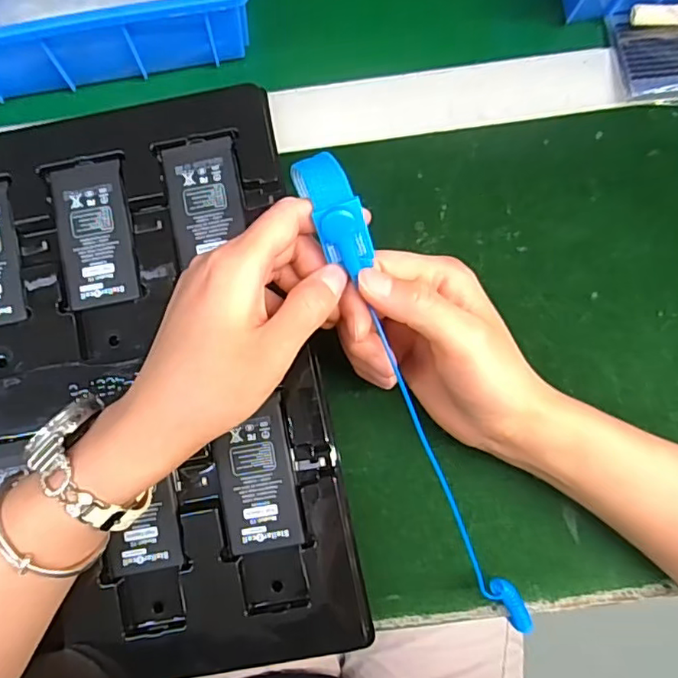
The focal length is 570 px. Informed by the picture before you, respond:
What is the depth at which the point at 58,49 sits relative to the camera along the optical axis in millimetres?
328

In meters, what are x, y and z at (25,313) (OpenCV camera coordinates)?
(-0.188, -0.015, 0.324)

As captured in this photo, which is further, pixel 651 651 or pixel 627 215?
pixel 651 651

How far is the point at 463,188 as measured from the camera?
0.37m

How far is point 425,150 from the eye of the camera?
1.230 feet

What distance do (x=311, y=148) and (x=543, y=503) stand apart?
0.27m

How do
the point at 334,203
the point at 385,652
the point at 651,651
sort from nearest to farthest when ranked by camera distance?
the point at 334,203 < the point at 385,652 < the point at 651,651

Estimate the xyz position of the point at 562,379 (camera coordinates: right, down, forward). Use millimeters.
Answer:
(135, 26, 360)

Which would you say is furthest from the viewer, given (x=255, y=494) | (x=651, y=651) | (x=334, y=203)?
(x=651, y=651)

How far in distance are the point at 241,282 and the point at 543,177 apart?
231 millimetres

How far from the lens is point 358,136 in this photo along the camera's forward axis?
374 millimetres

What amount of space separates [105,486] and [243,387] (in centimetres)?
7.7

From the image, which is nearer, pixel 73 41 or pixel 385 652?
pixel 73 41

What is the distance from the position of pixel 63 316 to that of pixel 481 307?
0.23 meters

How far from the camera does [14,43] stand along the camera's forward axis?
31.4 centimetres

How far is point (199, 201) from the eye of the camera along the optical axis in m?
0.34

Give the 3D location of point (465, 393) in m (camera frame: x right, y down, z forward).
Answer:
(0.061, 0.027, 0.283)

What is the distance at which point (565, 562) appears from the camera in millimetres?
347

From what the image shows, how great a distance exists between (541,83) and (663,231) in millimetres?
122

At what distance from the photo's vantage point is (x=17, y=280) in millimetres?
327

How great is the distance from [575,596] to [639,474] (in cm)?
9.5

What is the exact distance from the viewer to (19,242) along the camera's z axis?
0.33 metres

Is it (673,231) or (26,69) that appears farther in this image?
(673,231)
